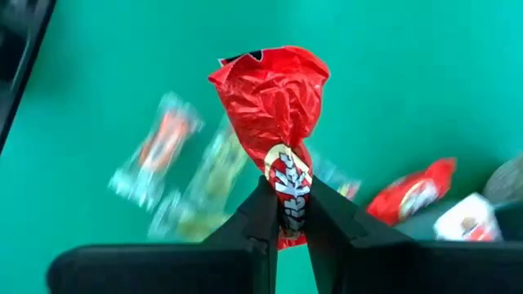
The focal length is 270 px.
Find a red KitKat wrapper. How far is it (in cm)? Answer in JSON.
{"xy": [413, 192], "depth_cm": 21.0}
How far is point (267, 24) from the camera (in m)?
0.221
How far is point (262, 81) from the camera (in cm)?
7.7
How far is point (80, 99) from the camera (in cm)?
19.2
